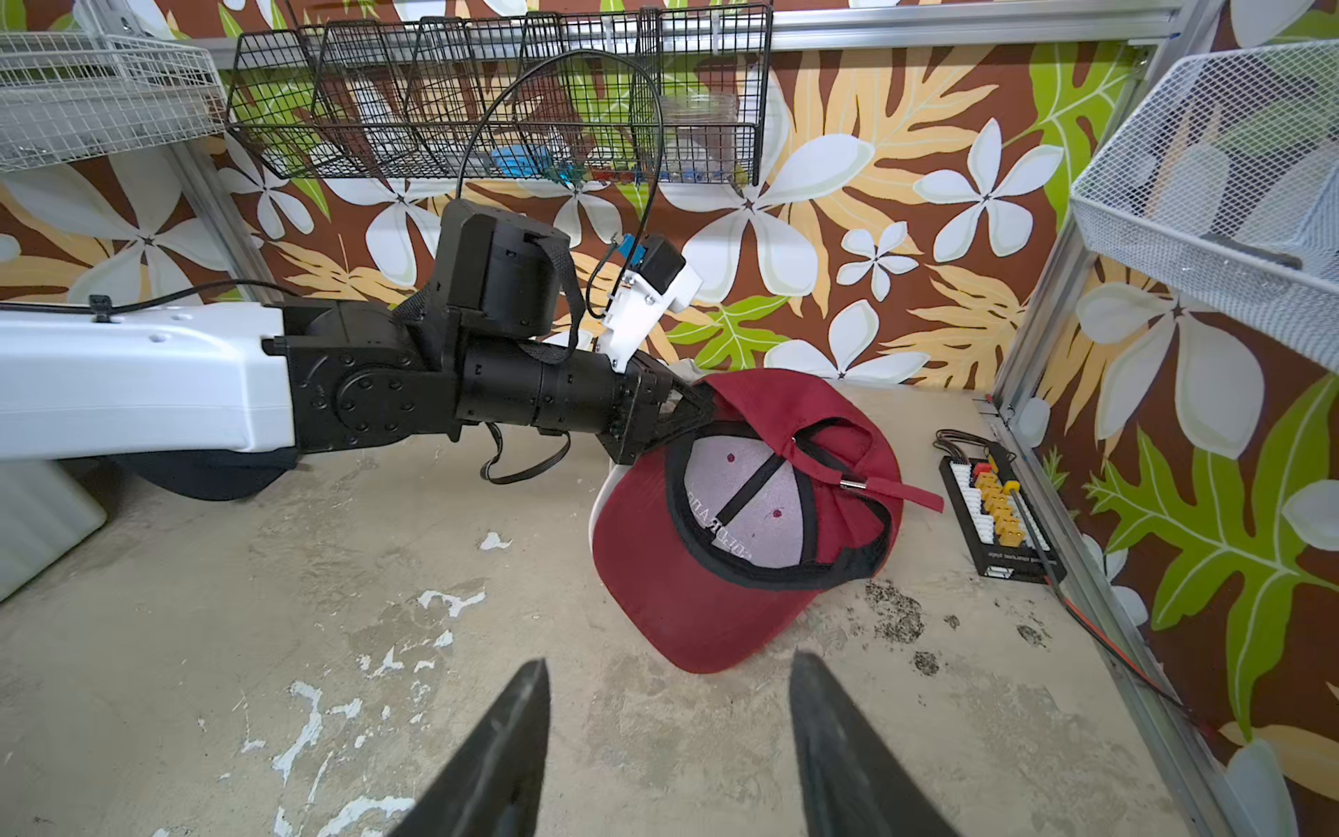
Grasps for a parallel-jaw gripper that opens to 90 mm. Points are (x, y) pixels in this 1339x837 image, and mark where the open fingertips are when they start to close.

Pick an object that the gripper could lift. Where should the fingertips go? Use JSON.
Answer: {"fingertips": [[948, 497], [1040, 501]]}

